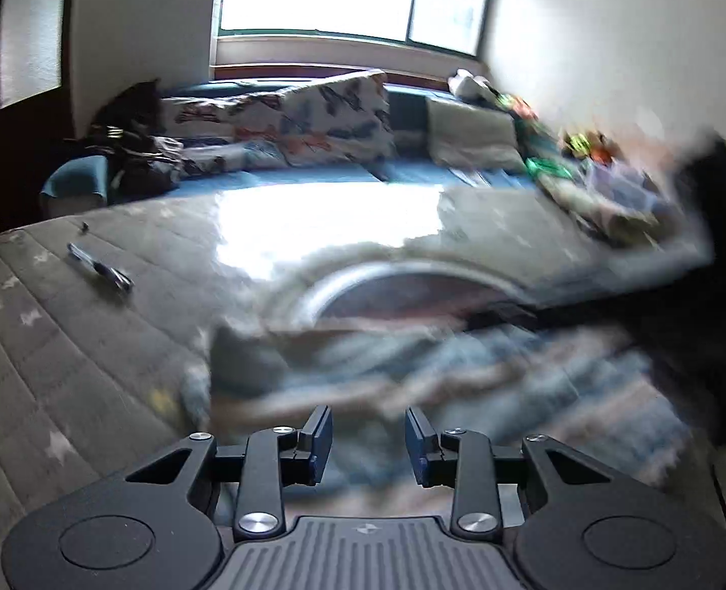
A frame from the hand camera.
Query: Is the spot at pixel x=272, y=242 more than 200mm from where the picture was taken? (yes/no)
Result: Yes
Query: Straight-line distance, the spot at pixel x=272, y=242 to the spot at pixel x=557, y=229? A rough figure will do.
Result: Roughly 443mm
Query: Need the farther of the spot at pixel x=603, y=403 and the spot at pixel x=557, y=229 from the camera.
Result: The spot at pixel x=557, y=229
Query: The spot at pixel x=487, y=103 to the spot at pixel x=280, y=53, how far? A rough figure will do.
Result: Roughly 1536mm
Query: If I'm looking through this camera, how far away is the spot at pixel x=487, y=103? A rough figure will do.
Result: Roughly 2163mm
